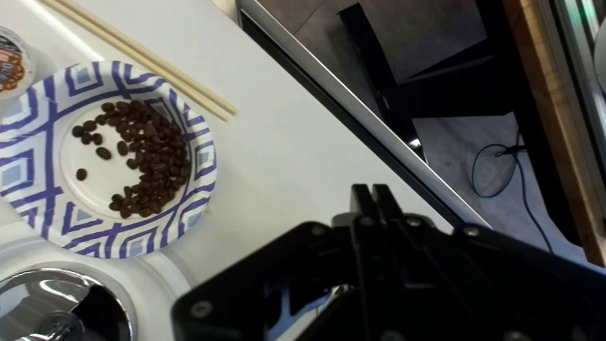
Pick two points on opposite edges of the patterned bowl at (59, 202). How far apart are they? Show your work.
Real size ~ 14.9 cm
Edge pixels: (108, 61), (108, 257)
Size in the image = 257 - 61 = 196 px
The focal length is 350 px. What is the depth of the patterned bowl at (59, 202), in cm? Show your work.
Distance = focal length * real size / size in the image = 350 * 14.9 / 196 = 26.6 cm
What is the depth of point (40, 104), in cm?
25.3
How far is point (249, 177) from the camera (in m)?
0.326
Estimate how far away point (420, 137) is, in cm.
119.9
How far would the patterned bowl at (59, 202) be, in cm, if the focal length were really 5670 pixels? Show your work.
Distance = focal length * real size / size in the image = 5670 * 14.9 / 196 = 431.0 cm
